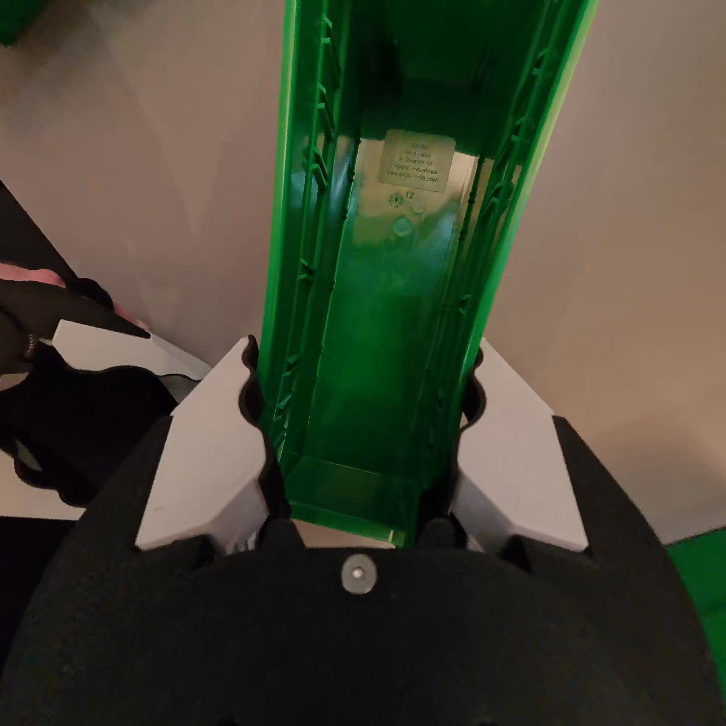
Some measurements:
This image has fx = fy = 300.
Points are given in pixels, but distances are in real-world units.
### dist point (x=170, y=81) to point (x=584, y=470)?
316 mm.

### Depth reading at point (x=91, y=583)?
51 mm.

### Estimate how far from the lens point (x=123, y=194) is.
232 mm.

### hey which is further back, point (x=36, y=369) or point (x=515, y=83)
Point (x=36, y=369).

